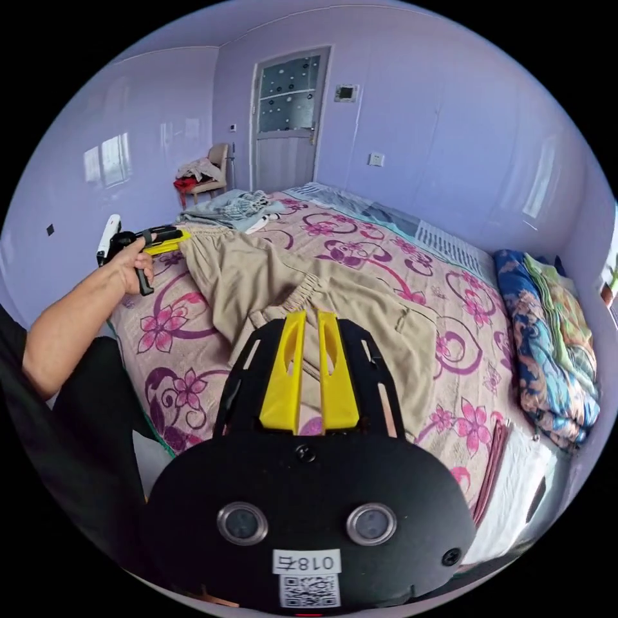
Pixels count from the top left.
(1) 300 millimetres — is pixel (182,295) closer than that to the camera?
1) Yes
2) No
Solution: 2) No
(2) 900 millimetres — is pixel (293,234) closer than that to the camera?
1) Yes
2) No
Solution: 1) Yes
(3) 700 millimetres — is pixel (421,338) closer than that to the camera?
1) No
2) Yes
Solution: 2) Yes
